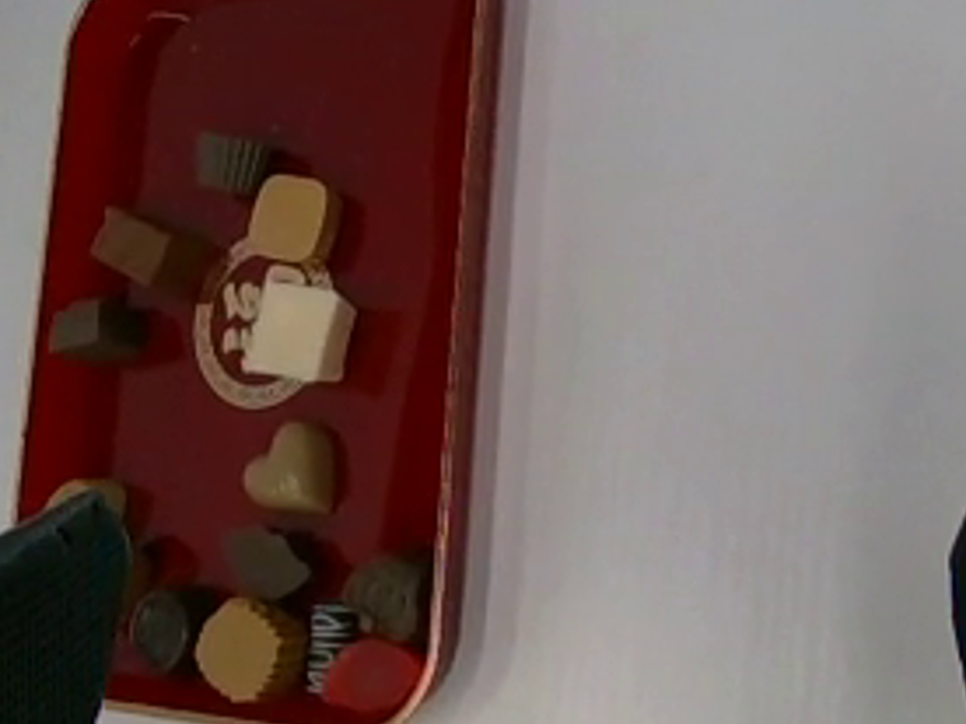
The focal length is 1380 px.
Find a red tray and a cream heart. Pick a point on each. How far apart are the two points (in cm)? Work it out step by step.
Red tray: pixel (337, 36), depth ≈ 42.6 cm
Cream heart: pixel (292, 480), depth ≈ 39.3 cm
Difference in the image plane ≈ 13.6 cm
Depth difference = 42.6 - 39.3 = 3.3 cm
Straight-line distance = √(difference in the image plane² + depth difference²) = √(13.6² + 3.3²) = 14.0 cm
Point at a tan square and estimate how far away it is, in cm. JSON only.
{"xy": [292, 225], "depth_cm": 40.7}
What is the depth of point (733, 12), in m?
0.36
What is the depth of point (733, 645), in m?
0.34
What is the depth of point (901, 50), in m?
0.34
